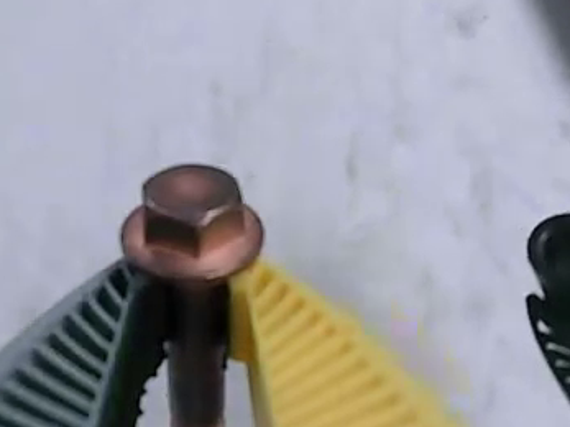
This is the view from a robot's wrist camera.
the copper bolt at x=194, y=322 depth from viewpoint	4.6in.
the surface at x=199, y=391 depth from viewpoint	4.9in.
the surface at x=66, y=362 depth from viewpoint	4.0in.
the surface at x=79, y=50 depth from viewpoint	10.8in.
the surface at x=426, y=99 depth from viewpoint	11.6in.
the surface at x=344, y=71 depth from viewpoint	11.4in.
